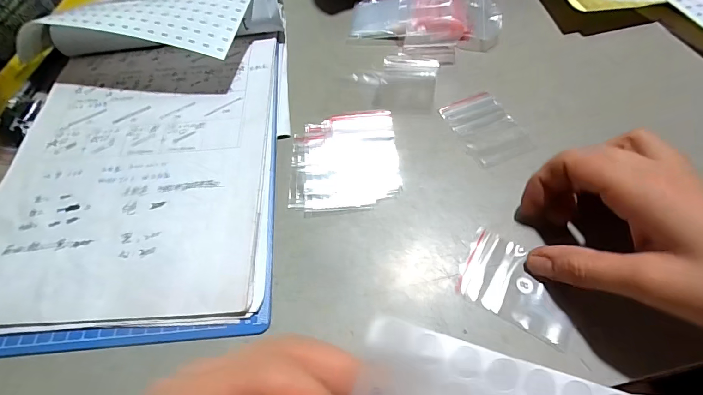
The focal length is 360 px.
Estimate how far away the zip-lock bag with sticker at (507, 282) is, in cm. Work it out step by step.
Opposite edges: (459, 265), (572, 327)
Physical size: about 8.1 cm
Apparent size = sqrt((572 - 459)^2 + (327 - 265)^2) = 129 px
Depth = focal length * physical size / apparent size = 360 * 8.1 / 129 = 22.6 cm
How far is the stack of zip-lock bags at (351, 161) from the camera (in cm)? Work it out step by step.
Opposite edges: (291, 161), (399, 161)
Physical size: about 8.6 cm
Apparent size = 399 - 291 = 108 px
Depth = focal length * physical size / apparent size = 360 * 8.6 / 108 = 28.7 cm
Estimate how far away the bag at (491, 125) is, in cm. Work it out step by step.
Opposite edges: (464, 98), (509, 159)
Physical size: about 6.1 cm
Apparent size = sqrt((509 - 464)^2 + (159 - 98)^2) = 76 px
Depth = focal length * physical size / apparent size = 360 * 6.1 / 76 = 28.9 cm
